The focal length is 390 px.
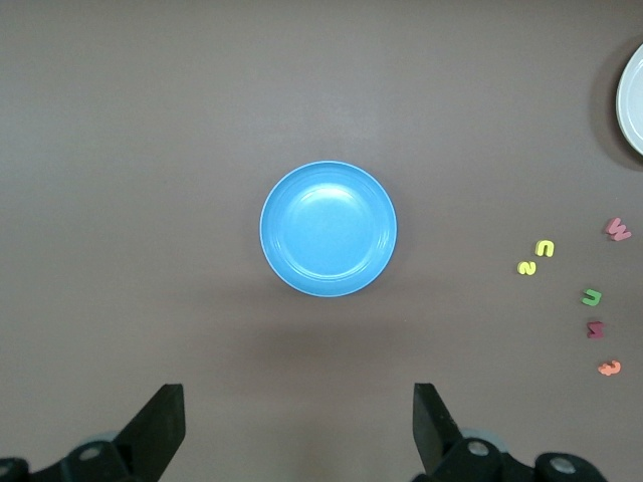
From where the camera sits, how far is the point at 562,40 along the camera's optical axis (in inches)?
21.63

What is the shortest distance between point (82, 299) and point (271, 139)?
1.267ft

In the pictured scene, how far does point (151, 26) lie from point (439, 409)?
2.064 feet

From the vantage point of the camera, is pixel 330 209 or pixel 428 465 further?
pixel 330 209

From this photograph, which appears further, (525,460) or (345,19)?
(525,460)

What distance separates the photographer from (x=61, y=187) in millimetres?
581

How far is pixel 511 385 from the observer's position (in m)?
0.617

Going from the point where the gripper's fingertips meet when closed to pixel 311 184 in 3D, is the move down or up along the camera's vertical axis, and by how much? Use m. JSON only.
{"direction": "up", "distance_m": 0.152}

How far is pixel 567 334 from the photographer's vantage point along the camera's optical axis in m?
0.606

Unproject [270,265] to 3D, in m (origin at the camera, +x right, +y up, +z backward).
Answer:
(-0.078, -0.029, -0.568)

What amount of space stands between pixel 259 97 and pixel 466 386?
1.791 feet

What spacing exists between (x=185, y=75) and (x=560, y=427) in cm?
79.8

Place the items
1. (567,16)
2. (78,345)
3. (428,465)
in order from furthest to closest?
(78,345) → (567,16) → (428,465)

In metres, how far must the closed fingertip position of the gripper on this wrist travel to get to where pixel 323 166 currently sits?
0.430

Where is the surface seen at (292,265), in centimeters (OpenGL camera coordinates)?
(-4.7, -3.0, -58.2)

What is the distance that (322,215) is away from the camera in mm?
578

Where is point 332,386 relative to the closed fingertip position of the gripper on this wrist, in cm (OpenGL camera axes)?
(2.2, -16.2, -45.4)

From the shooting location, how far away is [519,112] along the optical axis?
0.563 m

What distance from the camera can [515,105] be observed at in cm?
56.2

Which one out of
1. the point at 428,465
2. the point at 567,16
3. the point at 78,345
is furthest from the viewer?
the point at 78,345

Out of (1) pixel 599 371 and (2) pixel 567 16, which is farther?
(1) pixel 599 371

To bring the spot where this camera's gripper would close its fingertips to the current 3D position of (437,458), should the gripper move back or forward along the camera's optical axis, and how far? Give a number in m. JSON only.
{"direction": "back", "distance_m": 0.047}

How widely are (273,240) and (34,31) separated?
45.2 cm

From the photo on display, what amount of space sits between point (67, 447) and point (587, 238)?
2.927 feet

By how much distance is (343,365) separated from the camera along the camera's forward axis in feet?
2.014

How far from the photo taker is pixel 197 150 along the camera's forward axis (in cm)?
57.3

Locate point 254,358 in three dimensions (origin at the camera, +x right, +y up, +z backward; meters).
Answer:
(-0.110, -0.179, -0.614)
